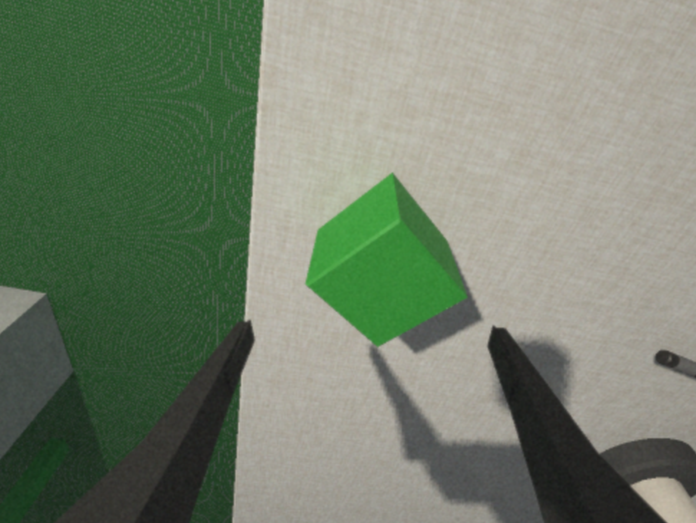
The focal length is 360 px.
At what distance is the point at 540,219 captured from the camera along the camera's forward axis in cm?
17.6

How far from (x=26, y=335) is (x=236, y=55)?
42.98 inches

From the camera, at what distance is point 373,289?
0.145 metres

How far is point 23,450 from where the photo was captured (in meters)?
1.816

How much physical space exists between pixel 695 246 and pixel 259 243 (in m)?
0.229

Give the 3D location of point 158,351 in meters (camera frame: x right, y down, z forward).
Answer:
(-0.704, 0.335, 1.370)

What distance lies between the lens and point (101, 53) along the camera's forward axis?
0.822 m

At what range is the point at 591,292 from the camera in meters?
0.200

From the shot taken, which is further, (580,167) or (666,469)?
(666,469)

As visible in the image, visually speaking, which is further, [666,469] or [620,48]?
[666,469]

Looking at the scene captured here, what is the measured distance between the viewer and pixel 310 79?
0.146 meters

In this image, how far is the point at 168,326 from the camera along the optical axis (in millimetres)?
1295

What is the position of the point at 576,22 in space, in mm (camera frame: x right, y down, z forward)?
(85, -89, 130)

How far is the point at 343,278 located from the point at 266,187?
64mm

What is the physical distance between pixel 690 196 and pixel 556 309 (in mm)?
84

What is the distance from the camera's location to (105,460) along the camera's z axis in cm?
184.8
